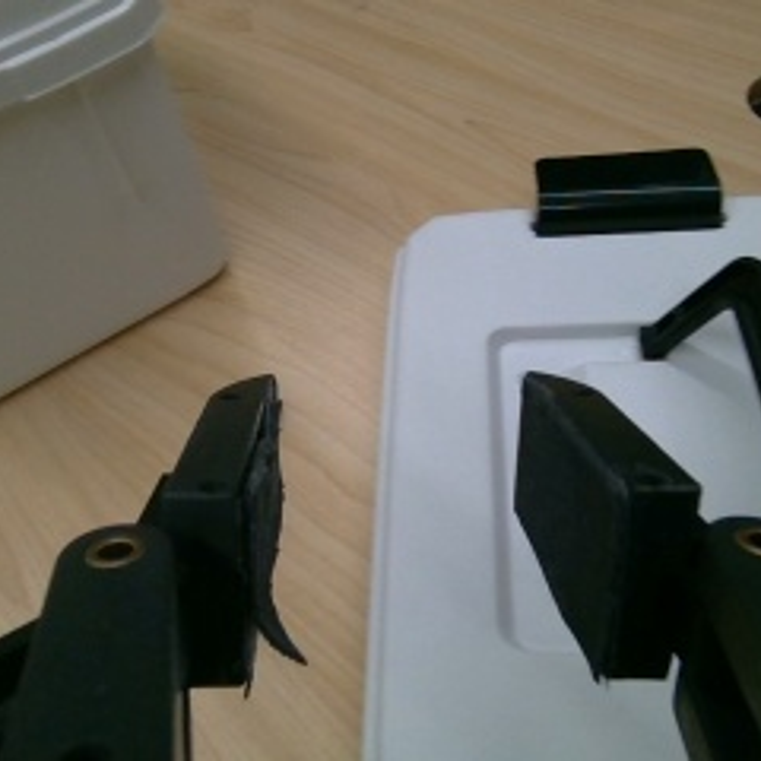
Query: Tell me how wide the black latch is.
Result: Roughly 3.2 cm.
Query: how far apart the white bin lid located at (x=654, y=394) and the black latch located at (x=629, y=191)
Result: Roughly 8.1 cm.
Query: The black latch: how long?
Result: Roughly 6.5 cm.
